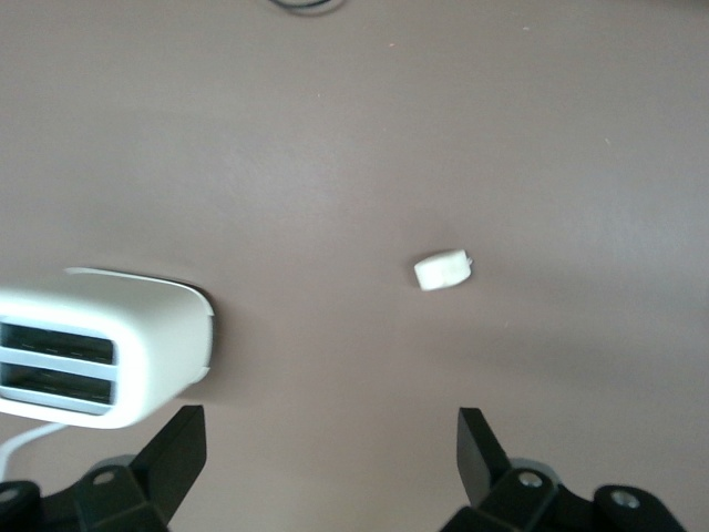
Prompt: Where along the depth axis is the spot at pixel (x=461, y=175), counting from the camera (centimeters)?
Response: About 50.5 cm.

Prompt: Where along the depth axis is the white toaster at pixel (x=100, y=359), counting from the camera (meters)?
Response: About 0.426 m.

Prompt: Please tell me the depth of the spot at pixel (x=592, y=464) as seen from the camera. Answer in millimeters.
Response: About 532 mm.

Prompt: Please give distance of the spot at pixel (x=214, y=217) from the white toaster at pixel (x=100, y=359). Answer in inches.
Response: About 8.2 in.

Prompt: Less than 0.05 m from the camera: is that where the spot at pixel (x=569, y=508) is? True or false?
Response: False.

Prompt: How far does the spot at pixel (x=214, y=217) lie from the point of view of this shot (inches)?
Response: About 21.3 in.

